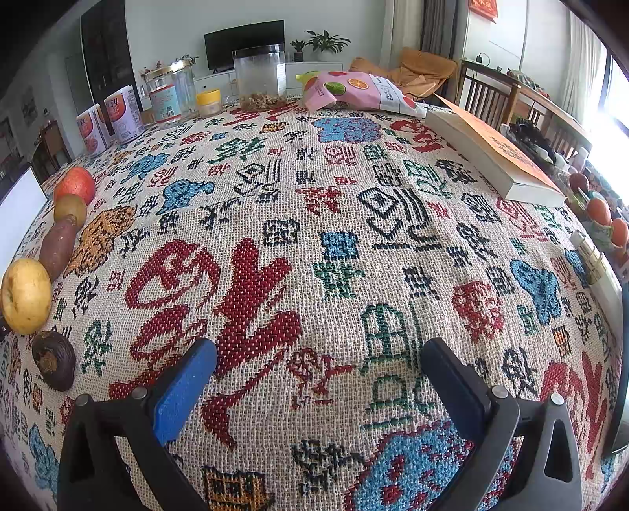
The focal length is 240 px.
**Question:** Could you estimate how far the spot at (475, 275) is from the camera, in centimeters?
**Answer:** 13.2cm

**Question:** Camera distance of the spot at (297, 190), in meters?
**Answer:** 0.177m

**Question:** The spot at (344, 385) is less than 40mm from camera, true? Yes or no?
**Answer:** no

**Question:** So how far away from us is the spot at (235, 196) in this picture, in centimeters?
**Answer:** 17.8cm

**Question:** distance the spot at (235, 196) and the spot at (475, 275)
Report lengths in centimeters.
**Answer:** 18.3cm

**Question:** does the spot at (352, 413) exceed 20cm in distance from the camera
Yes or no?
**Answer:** no

